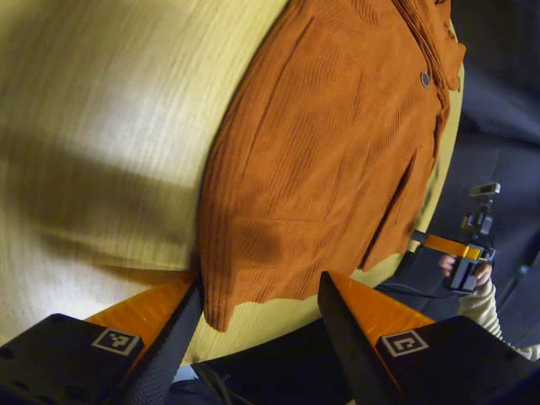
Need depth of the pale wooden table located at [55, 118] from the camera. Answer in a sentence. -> The pale wooden table located at [55, 118] has a depth from the camera of 0.073 m.
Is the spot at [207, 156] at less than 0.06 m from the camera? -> no
